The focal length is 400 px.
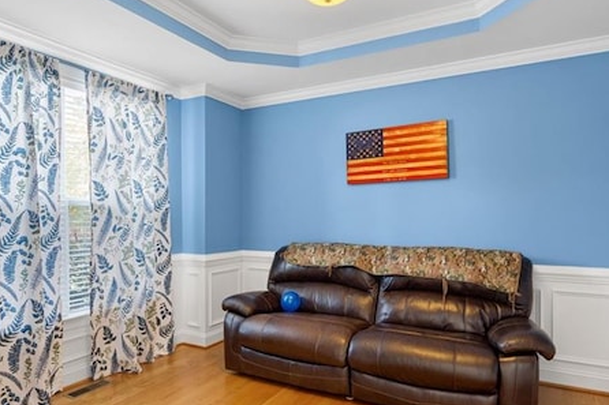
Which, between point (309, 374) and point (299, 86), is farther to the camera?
point (299, 86)

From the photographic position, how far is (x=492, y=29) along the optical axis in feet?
9.23

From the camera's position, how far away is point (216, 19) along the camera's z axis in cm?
305

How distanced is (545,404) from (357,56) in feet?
9.54

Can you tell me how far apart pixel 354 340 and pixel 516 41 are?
2462 millimetres

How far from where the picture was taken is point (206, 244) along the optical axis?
388cm

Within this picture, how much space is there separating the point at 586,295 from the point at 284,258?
94.5 inches

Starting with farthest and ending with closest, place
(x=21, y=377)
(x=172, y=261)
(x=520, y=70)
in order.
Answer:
(x=172, y=261) > (x=520, y=70) > (x=21, y=377)

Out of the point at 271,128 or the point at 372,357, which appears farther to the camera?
the point at 271,128

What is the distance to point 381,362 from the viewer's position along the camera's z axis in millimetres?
2500

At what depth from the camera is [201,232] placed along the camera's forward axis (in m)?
3.89

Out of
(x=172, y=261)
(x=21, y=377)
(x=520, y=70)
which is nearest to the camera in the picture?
(x=21, y=377)

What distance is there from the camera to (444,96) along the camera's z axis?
3.49 metres

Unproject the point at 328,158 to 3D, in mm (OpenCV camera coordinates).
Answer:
(235, -424, 4000)

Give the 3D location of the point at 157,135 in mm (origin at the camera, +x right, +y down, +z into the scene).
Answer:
(-1363, -610, 3712)

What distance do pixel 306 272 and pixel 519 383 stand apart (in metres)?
1.83

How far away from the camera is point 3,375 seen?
2453 mm

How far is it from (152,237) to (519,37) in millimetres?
3340

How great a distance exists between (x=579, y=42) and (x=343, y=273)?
8.08ft

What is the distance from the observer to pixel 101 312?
3106mm

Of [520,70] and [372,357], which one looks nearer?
[372,357]

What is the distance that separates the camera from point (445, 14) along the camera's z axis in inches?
115

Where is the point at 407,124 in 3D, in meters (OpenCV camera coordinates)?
(0.92, -0.68, 3.61)
